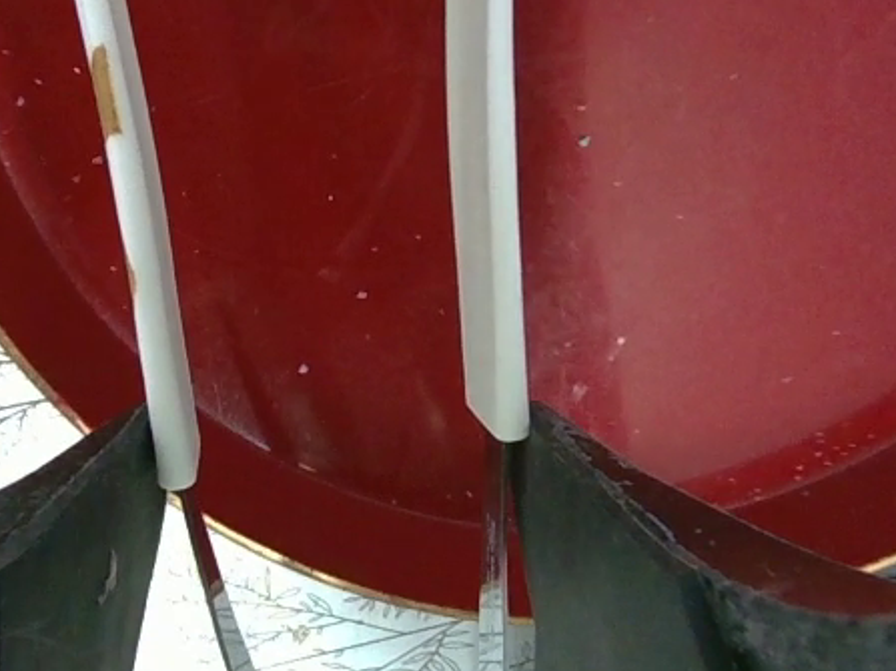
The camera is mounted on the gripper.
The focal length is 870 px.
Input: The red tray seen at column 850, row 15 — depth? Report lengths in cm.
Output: 17.8
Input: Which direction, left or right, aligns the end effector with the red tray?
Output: right
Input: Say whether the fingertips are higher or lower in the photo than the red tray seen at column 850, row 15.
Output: lower
